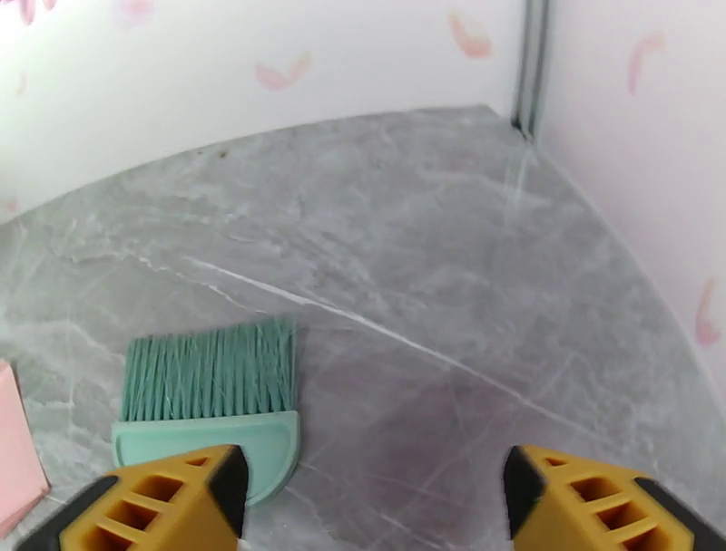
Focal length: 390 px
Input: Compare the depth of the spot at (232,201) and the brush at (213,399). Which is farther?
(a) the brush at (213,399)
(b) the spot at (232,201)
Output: b
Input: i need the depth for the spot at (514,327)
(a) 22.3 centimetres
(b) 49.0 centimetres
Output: a
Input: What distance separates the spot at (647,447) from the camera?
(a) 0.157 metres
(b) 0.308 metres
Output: a
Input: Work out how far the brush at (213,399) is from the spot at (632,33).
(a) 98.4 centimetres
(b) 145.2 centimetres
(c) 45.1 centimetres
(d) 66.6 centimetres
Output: c
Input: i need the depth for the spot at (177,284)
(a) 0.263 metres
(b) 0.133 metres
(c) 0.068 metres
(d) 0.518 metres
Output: a
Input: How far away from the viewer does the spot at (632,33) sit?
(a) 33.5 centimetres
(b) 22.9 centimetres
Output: b
